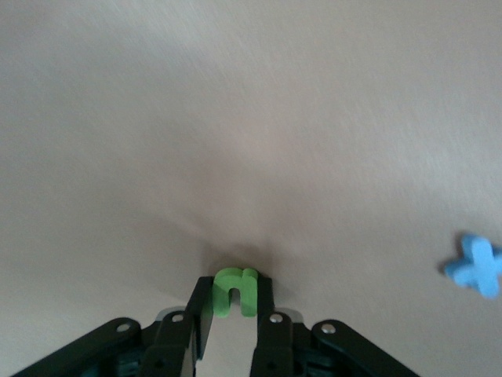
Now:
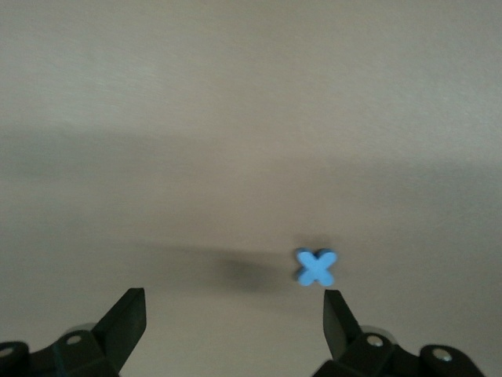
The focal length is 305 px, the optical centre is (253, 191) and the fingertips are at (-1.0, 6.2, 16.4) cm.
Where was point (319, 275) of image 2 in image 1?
[483, 281]
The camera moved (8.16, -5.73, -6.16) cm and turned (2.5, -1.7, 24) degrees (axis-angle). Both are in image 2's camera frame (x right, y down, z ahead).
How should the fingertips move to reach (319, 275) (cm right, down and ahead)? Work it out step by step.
In image 1: (483, 281)
Lens distortion: small
Corrected for the turn = (483, 281) rotated by (-2.5, 1.7, -24) degrees = (519, 191)
Shift in x = 519 - 319 = 200 px
Pixels from centre = 519 - 253 = 266 px
Depth = (focal length * move right - pixels from centre * move ahead) / shift = (305 * 8.16 - 266 * (-6.16)) / 200 = (2488.8 - (-1638.56)) / 200 = 4127.36 / 200 = 20.6 cm
Right of the camera = (x - centre x) * depth / focal length = (319 - 253) * 20.6 / 305 = 4.5 cm
Down from the camera = (y - centre y) * depth / focal length = (275 - 191) * 20.6 / 305 = 5.7 cm
From the fingertips = (right, down, depth) - fingertips = (4.5, 5.7, 20.6) - (-1.0, 6.2, 16.4) = (5.5, -0.5, 4.2) cm
Between the fingers? no
